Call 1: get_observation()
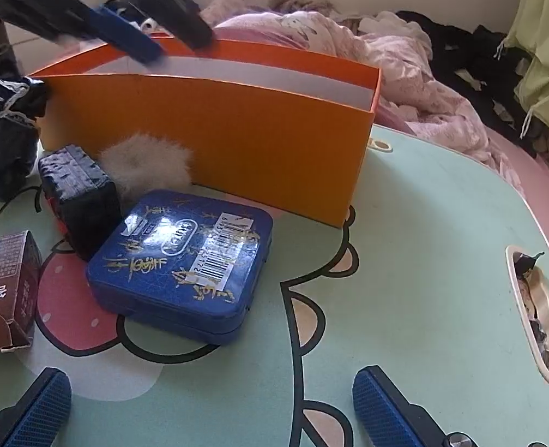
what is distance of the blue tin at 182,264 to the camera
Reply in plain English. That's 4.7 inches.
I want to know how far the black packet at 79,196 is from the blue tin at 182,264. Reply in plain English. Best guess: 2.2 inches.
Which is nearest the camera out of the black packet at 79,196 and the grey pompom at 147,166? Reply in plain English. Pretty sure it's the black packet.
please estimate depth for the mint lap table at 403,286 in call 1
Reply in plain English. Depth: 6.2 inches.
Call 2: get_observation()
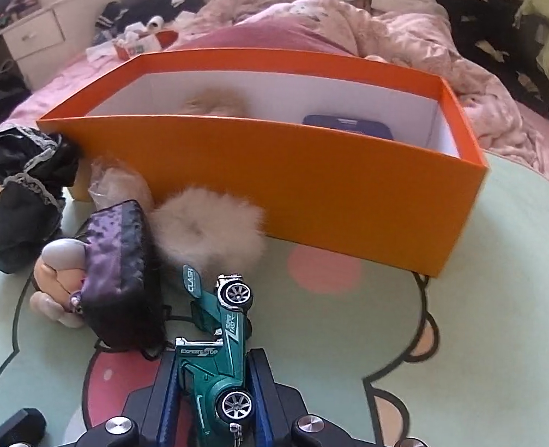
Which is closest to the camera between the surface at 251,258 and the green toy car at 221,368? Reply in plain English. The nearer one is the green toy car at 221,368.
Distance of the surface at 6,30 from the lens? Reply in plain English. It's about 38.3 inches away.
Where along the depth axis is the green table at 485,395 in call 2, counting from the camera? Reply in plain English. Close to 4.4 inches.
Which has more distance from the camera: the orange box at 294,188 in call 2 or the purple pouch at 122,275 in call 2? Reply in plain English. The more distant is the orange box.
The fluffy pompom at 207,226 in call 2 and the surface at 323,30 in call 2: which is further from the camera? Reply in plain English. Looks like the surface at 323,30 in call 2.
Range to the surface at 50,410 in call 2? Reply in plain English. Looks like 4.0 inches.
